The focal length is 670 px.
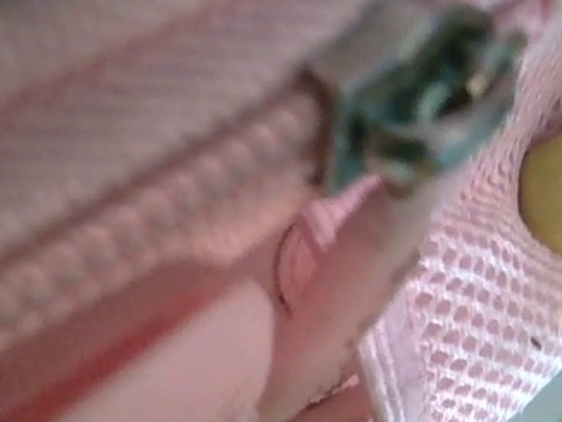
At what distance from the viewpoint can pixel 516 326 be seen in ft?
0.31

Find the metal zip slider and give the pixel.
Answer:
[416,81]

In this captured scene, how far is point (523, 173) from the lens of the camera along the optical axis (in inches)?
4.37

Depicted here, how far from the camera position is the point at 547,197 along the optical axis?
10.8 cm

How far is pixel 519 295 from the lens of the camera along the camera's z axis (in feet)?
0.32
